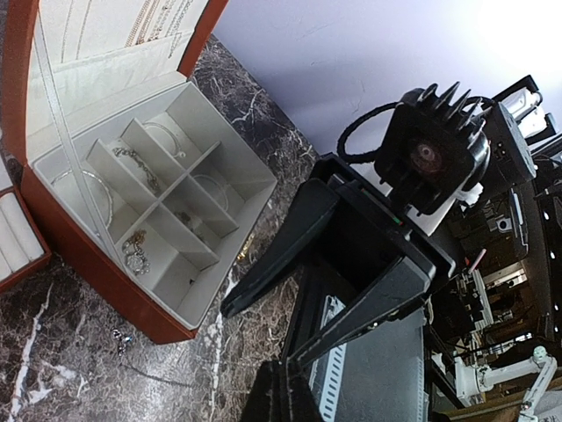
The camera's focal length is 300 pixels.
Operator: Say the depth of the spot at pixel x=470, y=303.
Options: 35.2 in | 67.6 in | 250.0 in | 130.0 in
Robot: 130.0 in
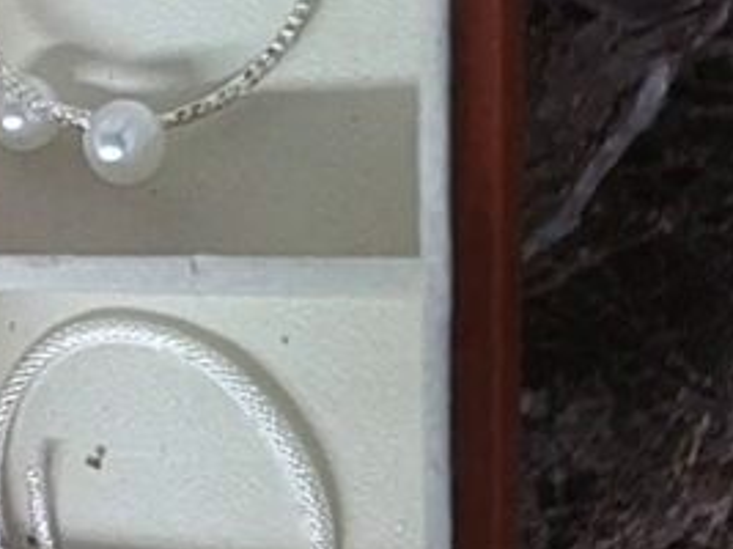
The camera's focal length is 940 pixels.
Operator: Say the depth of the spot at pixel x=138, y=209.
Options: 5.4 in | 3.2 in
Robot: 5.4 in
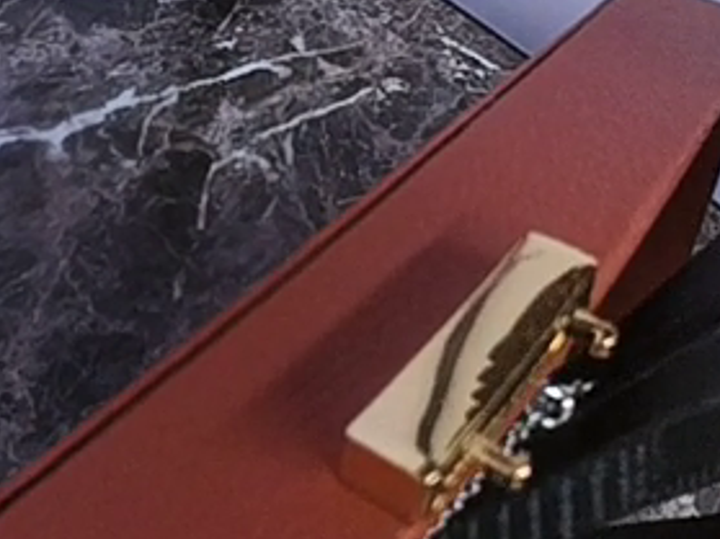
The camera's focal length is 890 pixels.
Operator: Say the depth of the spot at pixel x=16, y=29.
Options: 3.9 in | 7.9 in | 1.9 in | 16.2 in
Robot: 16.2 in
